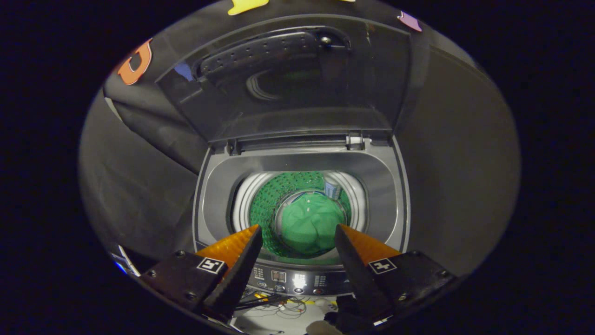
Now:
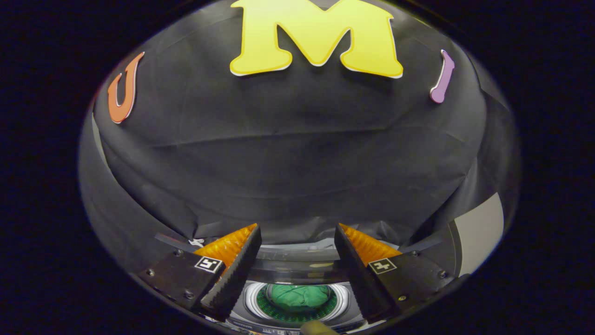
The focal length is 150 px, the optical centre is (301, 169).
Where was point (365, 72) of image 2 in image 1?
out of view
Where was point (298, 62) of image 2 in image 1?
out of view
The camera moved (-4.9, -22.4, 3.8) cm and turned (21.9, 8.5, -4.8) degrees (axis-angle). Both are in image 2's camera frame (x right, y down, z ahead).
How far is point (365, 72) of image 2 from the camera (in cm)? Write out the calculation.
In image 1: out of view, so can't triangulate
Depth by eye ≈ 23.1 cm
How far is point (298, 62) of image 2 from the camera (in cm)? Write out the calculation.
In image 1: out of view, so can't triangulate
Depth by eye ≈ 21.6 cm
